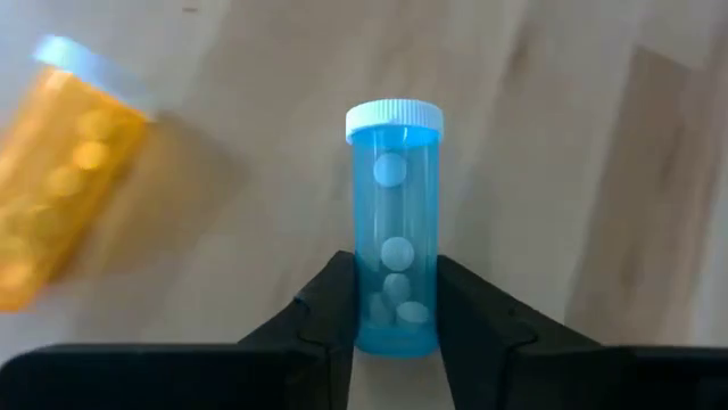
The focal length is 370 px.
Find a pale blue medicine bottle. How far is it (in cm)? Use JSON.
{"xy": [394, 216], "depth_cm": 8.9}
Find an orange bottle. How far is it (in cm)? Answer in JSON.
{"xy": [57, 171], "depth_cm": 9.1}
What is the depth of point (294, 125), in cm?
10.7
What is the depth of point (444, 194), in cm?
11.2
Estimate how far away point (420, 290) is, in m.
0.09
